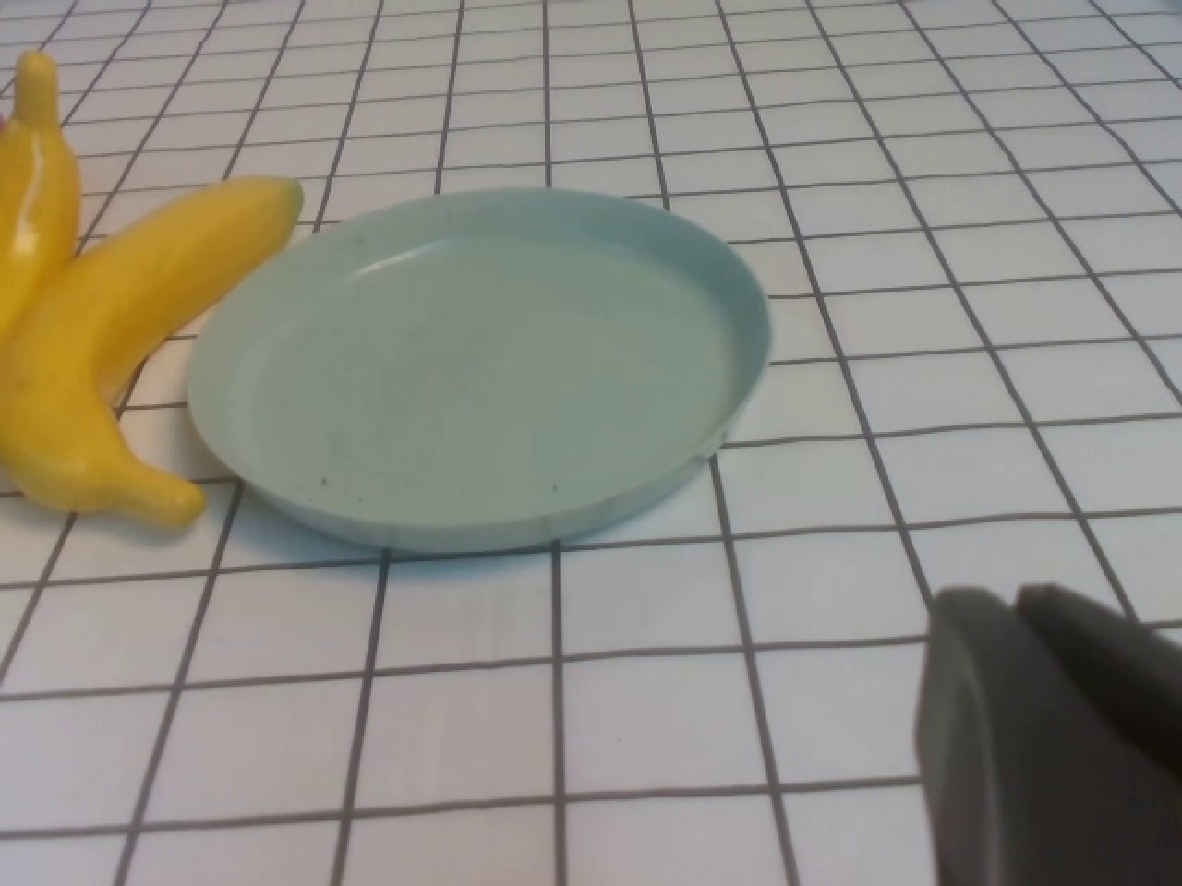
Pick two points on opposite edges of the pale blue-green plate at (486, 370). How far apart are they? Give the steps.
True span: about 18.1 cm
Opposite edges: (188, 385), (767, 356)
Apparent span = sqrt((767 - 188)^2 + (385 - 356)^2) = 580 px
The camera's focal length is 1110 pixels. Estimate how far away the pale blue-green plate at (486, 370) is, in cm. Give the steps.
Distance = focal length * true span / apparent span = 1110 * 18.1 / 580 = 34.6 cm
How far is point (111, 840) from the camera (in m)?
0.246
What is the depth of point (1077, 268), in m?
0.414
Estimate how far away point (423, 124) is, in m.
0.516
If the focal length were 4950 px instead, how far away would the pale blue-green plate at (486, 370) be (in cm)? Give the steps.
Distance = focal length * true span / apparent span = 4950 * 18.1 / 580 = 154.5 cm
